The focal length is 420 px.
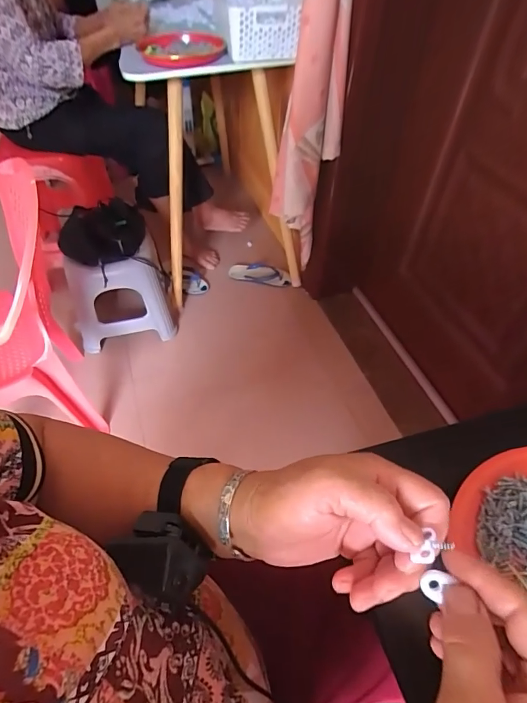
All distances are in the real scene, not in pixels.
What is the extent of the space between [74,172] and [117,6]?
47.0 centimetres

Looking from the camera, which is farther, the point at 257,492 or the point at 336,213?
the point at 336,213

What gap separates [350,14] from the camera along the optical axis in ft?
3.16

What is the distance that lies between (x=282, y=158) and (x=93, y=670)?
1.27 meters

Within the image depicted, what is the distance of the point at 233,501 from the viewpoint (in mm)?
247

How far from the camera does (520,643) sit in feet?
0.60

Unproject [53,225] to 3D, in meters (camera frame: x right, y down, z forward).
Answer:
(-0.873, -0.519, 1.738)

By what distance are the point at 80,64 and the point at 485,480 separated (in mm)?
1273

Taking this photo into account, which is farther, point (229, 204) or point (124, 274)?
point (229, 204)

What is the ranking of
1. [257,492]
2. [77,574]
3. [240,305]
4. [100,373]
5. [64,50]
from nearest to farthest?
[77,574]
[257,492]
[64,50]
[100,373]
[240,305]

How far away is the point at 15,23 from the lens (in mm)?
978

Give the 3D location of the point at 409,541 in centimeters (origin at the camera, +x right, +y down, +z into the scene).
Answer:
(7.3, 9.6, 21.1)

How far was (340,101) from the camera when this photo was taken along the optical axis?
111.3 centimetres

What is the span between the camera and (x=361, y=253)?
1.42 meters

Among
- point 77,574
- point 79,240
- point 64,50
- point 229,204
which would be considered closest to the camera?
point 77,574

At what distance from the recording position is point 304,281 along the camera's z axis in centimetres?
160.6

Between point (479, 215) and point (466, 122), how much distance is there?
0.21 metres

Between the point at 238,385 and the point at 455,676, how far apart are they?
48.69 inches

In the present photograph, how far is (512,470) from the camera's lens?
326mm

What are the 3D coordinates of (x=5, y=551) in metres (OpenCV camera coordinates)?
(-0.118, 0.091, 0.182)

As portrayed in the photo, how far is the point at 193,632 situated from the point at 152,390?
1.17m

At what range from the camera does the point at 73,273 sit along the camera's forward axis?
4.112 ft

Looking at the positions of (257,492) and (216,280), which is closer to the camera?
(257,492)
